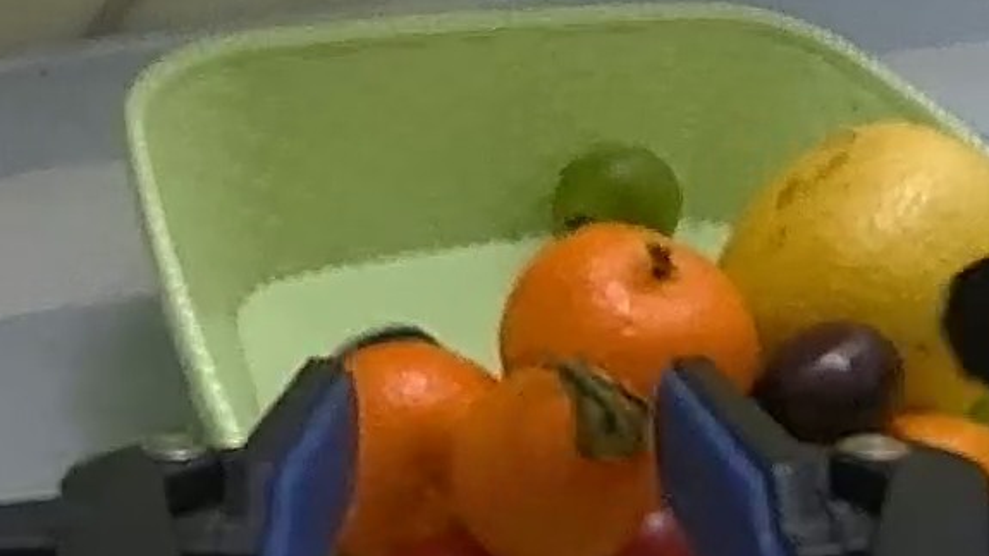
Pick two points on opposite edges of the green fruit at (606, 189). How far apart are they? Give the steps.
Real size: about 3.0 cm
Edges: (552, 189), (685, 189)
Size in pixels = 685 - 552 = 133 px
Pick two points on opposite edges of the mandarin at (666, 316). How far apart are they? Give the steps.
Real size: about 4.0 cm
Edges: (513, 286), (757, 335)
Size in pixels = sqrt((757 - 513)^2 + (335 - 286)^2) = 249 px
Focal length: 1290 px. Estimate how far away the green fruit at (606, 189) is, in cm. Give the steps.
Distance from the camera = focal length * real size / size in pixels = 1290 * 3.0 / 133 = 29.1 cm
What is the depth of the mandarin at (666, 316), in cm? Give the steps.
Distance from the camera = focal length * real size / size in pixels = 1290 * 4.0 / 249 = 20.7 cm
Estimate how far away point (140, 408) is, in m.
0.24
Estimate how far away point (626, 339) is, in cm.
19.1
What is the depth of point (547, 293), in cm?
19.8
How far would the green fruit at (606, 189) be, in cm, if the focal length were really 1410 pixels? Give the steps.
Distance from the camera = focal length * real size / size in pixels = 1410 * 3.0 / 133 = 31.8 cm
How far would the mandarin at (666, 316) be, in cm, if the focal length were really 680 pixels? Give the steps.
Distance from the camera = focal length * real size / size in pixels = 680 * 4.0 / 249 = 10.9 cm
